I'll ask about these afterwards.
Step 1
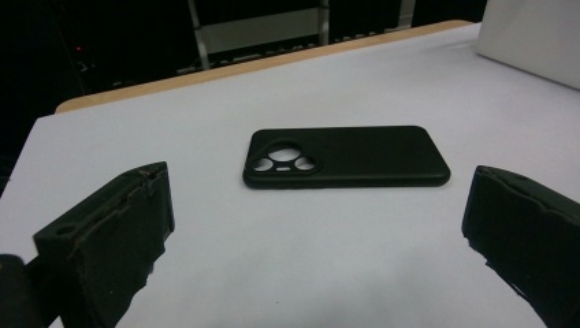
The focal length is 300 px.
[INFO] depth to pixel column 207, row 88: 0.40 m
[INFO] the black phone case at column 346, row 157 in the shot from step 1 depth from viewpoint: 0.25 m
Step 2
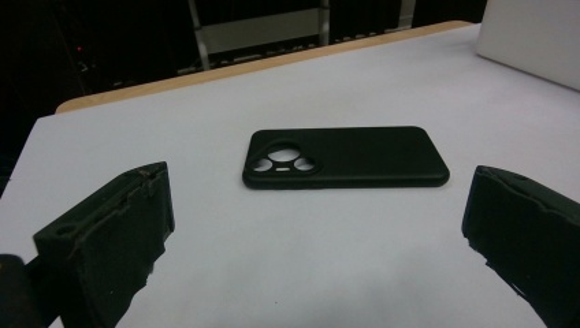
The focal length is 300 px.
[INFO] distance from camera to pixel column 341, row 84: 0.39 m
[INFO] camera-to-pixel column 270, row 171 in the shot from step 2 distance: 0.24 m
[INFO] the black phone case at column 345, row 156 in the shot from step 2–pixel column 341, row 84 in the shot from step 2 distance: 0.17 m
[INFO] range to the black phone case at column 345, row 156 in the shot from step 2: 0.25 m
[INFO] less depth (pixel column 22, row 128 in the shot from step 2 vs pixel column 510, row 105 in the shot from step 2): Pixel column 510, row 105 in the shot from step 2
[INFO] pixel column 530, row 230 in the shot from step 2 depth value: 0.07 m
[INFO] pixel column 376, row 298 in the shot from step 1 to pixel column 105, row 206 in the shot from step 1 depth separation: 0.10 m
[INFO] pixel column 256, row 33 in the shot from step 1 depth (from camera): 1.70 m
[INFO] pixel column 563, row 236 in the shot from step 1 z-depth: 0.06 m
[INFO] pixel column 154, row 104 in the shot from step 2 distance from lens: 0.37 m
